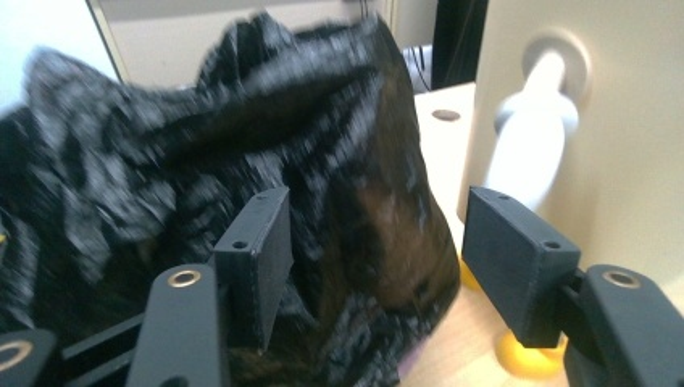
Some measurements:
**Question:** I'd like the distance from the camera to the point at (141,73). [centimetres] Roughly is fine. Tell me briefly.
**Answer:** The distance between the lens and the point at (141,73) is 131 cm.

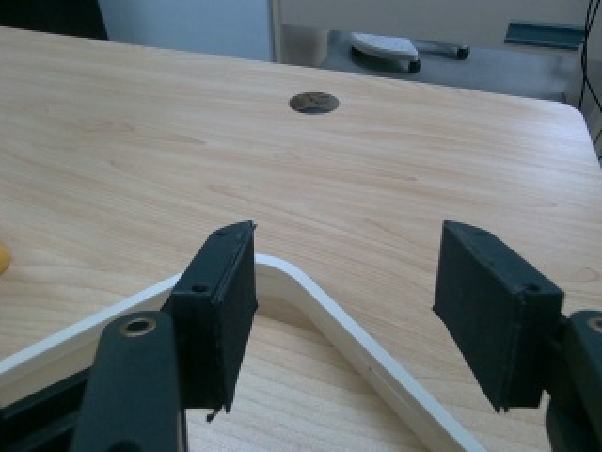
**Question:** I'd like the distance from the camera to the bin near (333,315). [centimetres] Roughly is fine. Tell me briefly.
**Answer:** The distance between the lens and the bin near (333,315) is 19 cm.

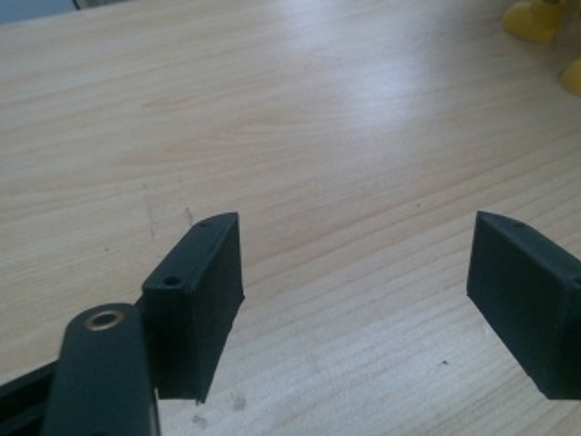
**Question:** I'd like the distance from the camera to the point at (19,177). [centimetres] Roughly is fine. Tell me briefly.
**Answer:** The distance between the lens and the point at (19,177) is 25 cm.

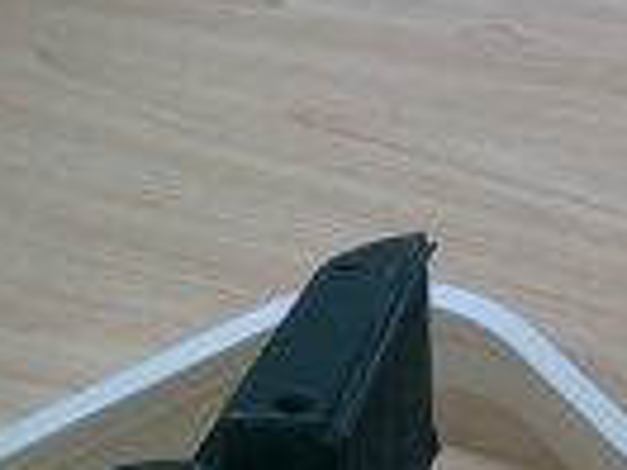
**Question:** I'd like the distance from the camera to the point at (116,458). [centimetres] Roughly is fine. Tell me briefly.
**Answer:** The distance between the lens and the point at (116,458) is 20 cm.

